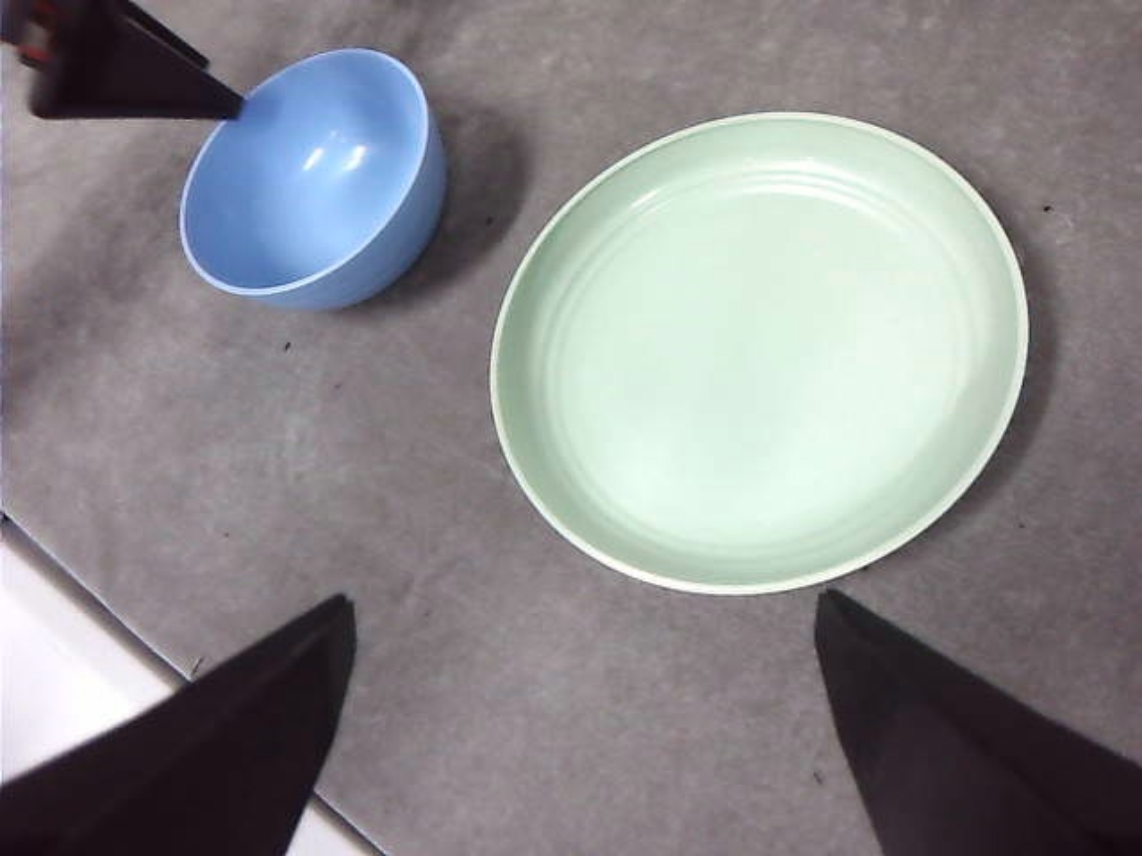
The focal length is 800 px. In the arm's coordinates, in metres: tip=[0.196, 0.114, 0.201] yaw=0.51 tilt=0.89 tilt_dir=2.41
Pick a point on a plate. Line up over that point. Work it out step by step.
Plate: pixel (759, 348)
Where the gripper would land: (777, 731)
Gap right in the image ≈ 0.008 m, ignoring height (the point only appears left of the landing spot because of the viewpoint)
Gap up in the image ≈ 0.143 m
Image right, in the arm's axes = (cos(yaw), sin(yaw)) = (cos(0.51), sin(0.51)) = (0.873, 0.488)
Image up, in the arm's axes = (-sin(yaw), cos(yaw)) = (-0.488, 0.873)
Move = gap right × image right + gap up × image up = 0.008 × (0.873, 0.488) + 0.143 × (-0.488, 0.873) = (-0.063, 0.129) m
Goal = tip + move = (0.196, 0.114) + (-0.063, 0.129) = (0.133, 0.243) m
Length of the move = √((-0.063)² + 0.129²) = 0.144 m
Lined up to begin with (within 0.02 m)? 0.144 ≥ 0.02, so no
